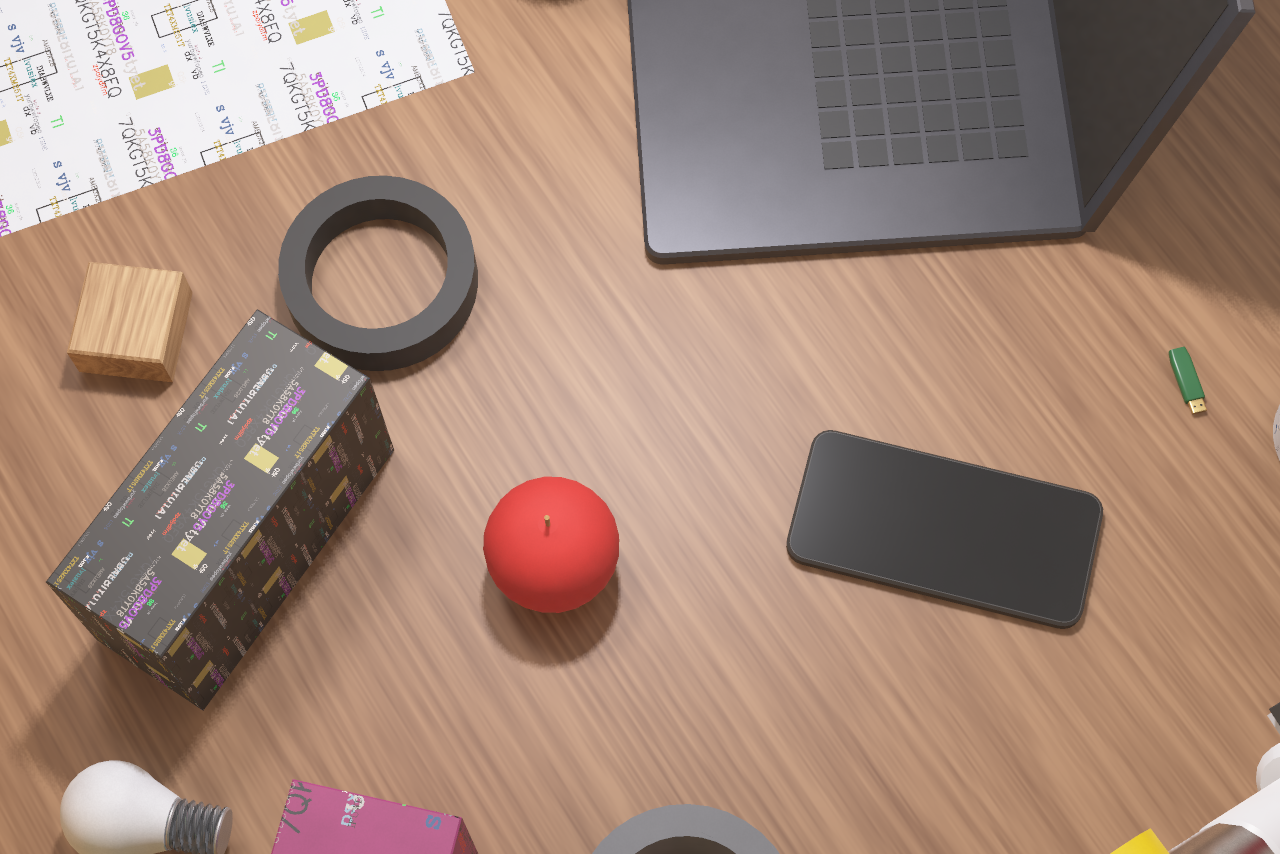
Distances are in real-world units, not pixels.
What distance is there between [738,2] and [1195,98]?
0.850 feet

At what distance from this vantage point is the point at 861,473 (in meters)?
1.153

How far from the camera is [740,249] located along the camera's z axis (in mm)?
1197

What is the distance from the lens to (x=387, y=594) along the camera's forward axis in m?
1.142

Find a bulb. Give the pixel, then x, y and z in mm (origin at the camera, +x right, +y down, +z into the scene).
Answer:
(137, 815), at (-238, 184, 1060)

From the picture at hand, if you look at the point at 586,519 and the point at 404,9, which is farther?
the point at 404,9

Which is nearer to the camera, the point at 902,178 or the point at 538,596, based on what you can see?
the point at 538,596

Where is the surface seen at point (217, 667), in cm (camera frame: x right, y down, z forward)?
(-20.9, 11.9, 110.5)

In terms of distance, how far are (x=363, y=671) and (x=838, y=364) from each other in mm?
296

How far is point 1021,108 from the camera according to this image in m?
1.224

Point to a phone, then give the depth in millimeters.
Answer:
(946, 529), 1141 millimeters

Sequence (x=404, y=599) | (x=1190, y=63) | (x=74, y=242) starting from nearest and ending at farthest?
(x=1190, y=63) < (x=404, y=599) < (x=74, y=242)

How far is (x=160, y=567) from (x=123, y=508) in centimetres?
3.5

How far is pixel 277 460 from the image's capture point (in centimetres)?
106.3

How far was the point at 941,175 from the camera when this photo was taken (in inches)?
47.68

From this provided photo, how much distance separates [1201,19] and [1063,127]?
18.5 centimetres

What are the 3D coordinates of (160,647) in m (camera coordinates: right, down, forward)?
(-0.221, 0.102, 1.031)

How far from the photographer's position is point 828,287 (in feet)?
3.940

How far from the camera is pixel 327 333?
1.170 metres
